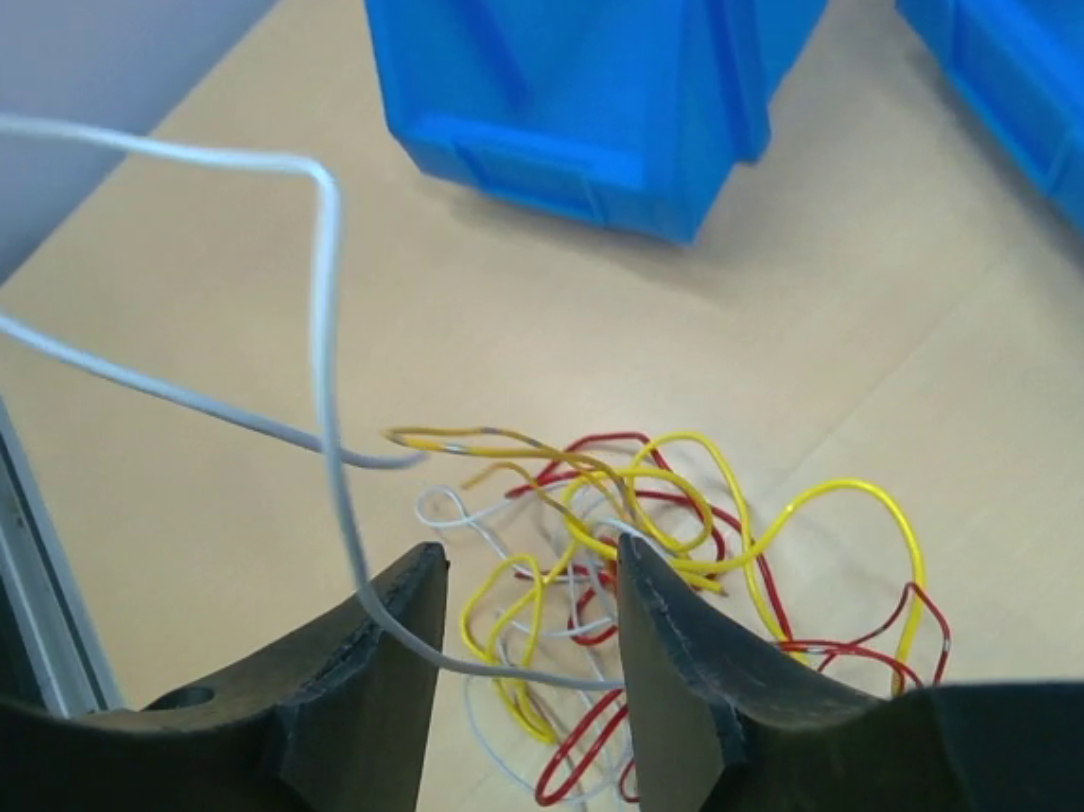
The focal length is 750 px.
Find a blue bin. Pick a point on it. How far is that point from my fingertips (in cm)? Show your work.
Where the fingertips would meet: at (530, 556), depth ≈ 14.9 cm
Blue bin: at (600, 112), depth ≈ 36.8 cm
Ahead = object depth - fingertip depth = 36.8 - 14.9 = 21.9 cm
Right of the fingertips ≈ 2.7 cm
Down from the fingertips ≈ -19.1 cm
Straight-line distance = √(ahead² + right² + down²) = √(21.9² + 2.7² + (-19.1)²) = 29.2 cm
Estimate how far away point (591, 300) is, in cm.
33.4
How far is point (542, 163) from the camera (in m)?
0.302
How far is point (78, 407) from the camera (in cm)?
44.2
